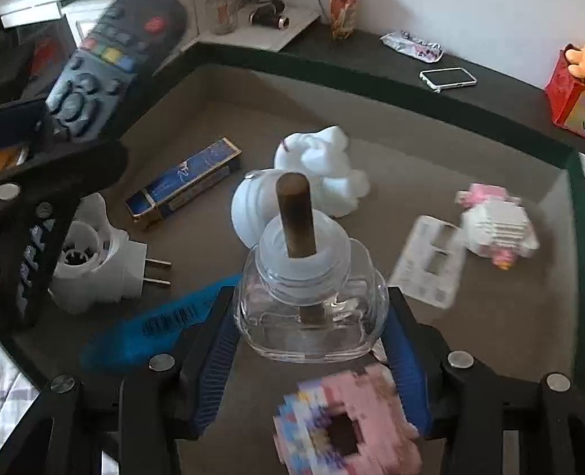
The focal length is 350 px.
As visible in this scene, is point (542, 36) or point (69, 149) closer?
point (69, 149)

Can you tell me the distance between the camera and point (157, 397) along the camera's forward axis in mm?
66

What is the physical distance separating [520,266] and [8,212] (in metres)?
0.233

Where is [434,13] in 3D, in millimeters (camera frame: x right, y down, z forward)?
(429, -672, 830)

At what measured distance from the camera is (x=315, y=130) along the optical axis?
236 millimetres

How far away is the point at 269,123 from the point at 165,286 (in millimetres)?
135

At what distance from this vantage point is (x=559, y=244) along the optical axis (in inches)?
6.26

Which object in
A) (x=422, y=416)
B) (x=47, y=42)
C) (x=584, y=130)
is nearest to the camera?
(x=422, y=416)

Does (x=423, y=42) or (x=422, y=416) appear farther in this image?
(x=423, y=42)

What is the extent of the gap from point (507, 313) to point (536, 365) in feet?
0.113

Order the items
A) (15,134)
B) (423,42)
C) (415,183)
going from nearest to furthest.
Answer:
(15,134) → (415,183) → (423,42)

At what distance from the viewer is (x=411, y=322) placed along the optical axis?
0.094 metres

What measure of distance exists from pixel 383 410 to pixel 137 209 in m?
0.164

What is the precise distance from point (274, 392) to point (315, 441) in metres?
0.035

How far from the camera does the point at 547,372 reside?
12.6 centimetres

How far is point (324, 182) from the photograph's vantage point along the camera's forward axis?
6.36 inches

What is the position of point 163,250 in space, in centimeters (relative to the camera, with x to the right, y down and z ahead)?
(-7.2, 0.8, 18.6)

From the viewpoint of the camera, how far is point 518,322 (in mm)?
157

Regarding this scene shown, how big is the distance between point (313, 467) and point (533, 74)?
1.191m

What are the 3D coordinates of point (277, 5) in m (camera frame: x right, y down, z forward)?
(-0.056, -0.749, 0.950)

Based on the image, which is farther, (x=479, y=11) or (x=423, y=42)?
(x=423, y=42)

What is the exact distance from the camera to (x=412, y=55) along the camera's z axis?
2.860ft

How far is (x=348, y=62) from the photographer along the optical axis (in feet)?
2.822
